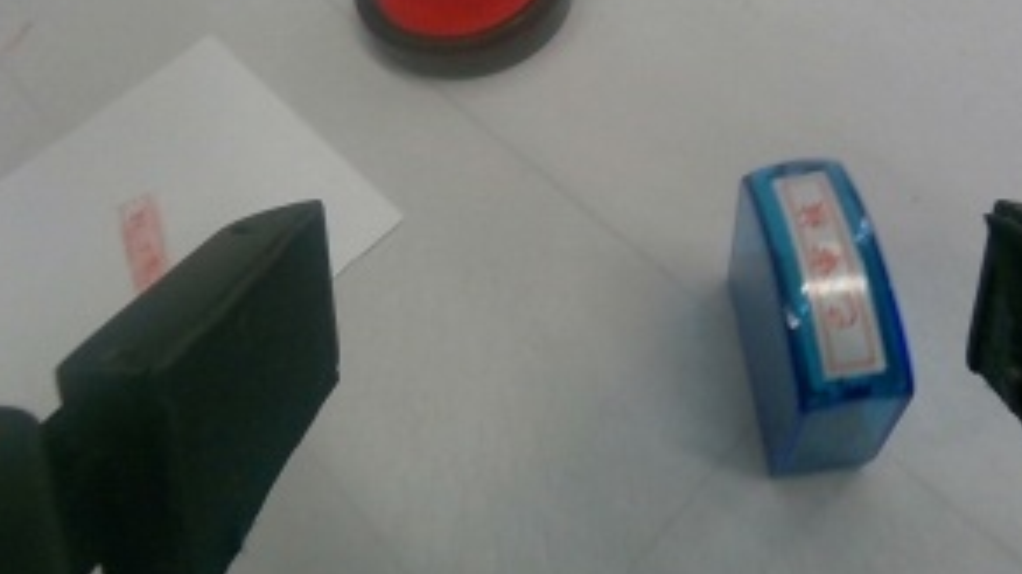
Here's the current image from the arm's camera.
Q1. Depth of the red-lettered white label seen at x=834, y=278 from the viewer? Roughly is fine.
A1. Roughly 5 inches from the viewpoint.

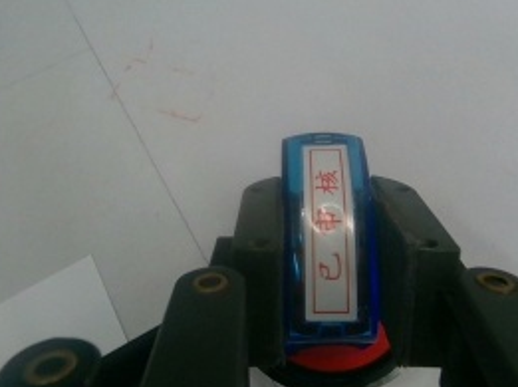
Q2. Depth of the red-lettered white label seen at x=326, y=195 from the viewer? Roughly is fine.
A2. Roughly 4 inches from the viewpoint.

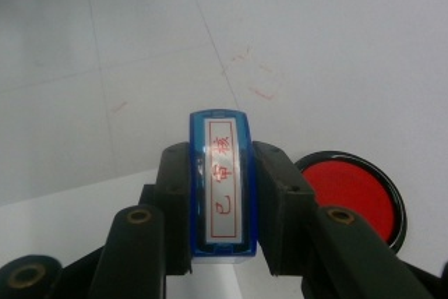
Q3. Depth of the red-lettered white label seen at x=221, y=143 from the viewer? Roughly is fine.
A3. Roughly 4 inches from the viewpoint.

